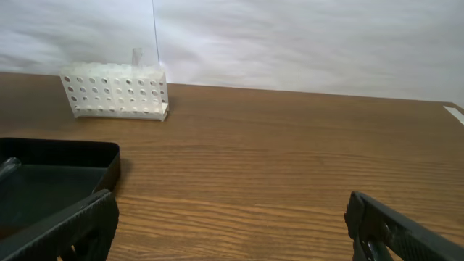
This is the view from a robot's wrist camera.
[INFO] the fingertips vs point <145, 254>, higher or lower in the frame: Higher.
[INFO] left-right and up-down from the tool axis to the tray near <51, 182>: 25.2 centimetres left; 14.1 centimetres down.
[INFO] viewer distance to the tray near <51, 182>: 32.6 centimetres.
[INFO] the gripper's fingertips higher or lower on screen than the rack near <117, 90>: Lower.
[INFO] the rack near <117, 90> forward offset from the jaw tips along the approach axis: 35.1 centimetres.
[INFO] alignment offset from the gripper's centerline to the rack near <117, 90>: 22.0 centimetres left; 6.6 centimetres down.
